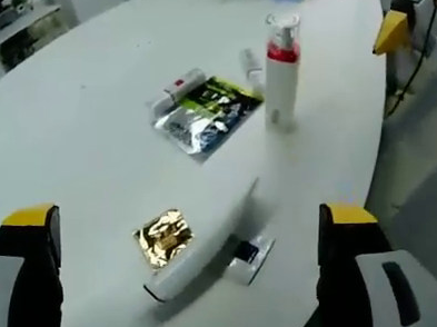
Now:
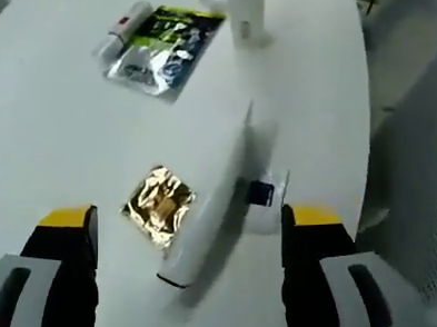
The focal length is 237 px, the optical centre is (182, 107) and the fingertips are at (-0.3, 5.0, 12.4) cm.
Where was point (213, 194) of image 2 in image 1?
[207, 240]
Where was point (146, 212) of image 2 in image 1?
[152, 241]
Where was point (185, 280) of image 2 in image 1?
[165, 296]
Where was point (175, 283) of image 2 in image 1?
[156, 296]
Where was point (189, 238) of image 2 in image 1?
[178, 265]
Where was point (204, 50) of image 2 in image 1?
[238, 126]
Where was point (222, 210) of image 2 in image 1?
[211, 254]
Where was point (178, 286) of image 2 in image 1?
[158, 299]
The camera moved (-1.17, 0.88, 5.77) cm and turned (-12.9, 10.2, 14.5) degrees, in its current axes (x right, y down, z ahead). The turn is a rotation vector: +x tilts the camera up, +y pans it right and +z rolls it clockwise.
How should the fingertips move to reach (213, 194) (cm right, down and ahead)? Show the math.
Same point in image 1: (207, 240)
Lens distortion: too large to triangulate
Depth: about 16.8 cm
Right of the camera: about 2.4 cm
Down from the camera: about 6.5 cm
From the fingertips = (right, down, depth) - fingertips = (2.4, 6.5, 16.8) - (-0.3, 5.0, 12.4) = (2.7, 1.5, 4.4) cm
If I closed now, would that point be between the fingertips? no
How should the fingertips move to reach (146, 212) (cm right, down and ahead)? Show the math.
Same point in image 1: (152, 241)
Lens distortion: too large to triangulate
Depth: about 20.6 cm
Right of the camera: about -3.4 cm
Down from the camera: about 10.0 cm
From the fingertips = (right, down, depth) - fingertips = (-3.4, 10.0, 20.6) - (-0.3, 5.0, 12.4) = (-3.1, 5.0, 8.2) cm
If I closed now, would that point be between the fingertips? no
